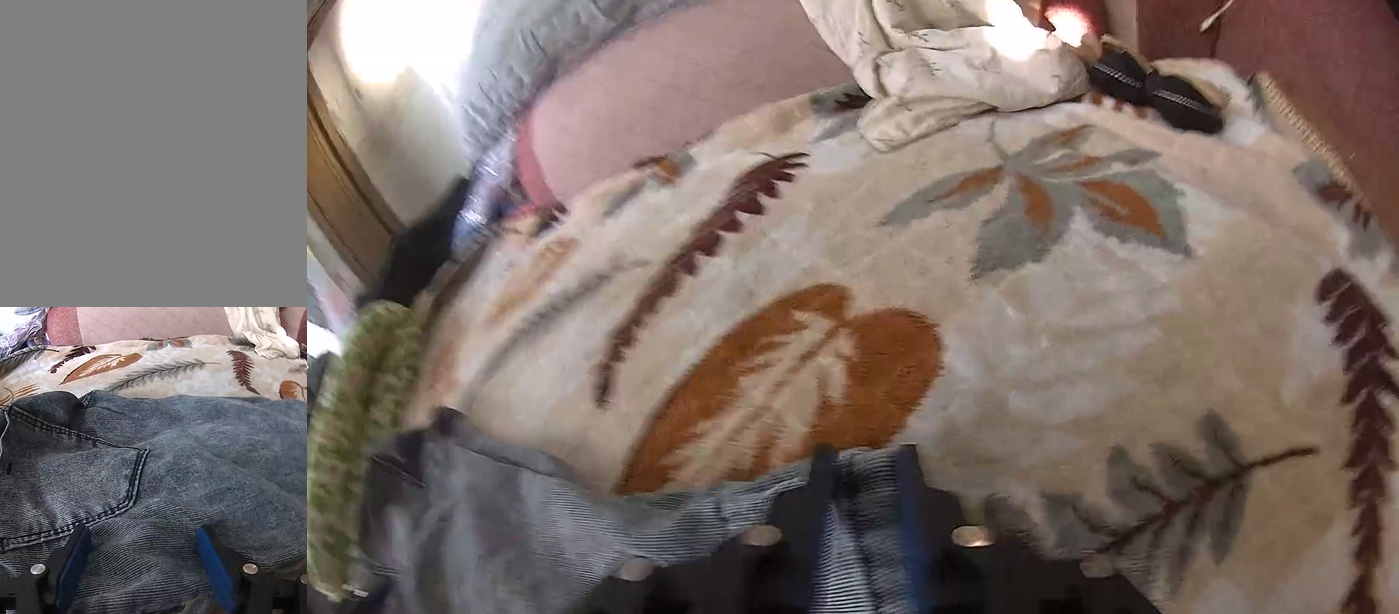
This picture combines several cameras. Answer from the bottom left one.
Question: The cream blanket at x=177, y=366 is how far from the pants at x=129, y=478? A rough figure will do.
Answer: about 28 centimeters

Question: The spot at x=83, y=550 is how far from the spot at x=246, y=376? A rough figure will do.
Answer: about 38 centimeters

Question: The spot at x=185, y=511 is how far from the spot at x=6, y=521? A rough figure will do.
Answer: about 11 centimeters

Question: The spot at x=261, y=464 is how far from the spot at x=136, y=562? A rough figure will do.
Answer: about 13 centimeters

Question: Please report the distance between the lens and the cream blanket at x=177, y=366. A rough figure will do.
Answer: about 35 centimeters

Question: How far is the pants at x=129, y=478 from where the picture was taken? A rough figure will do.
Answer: about 15 centimeters

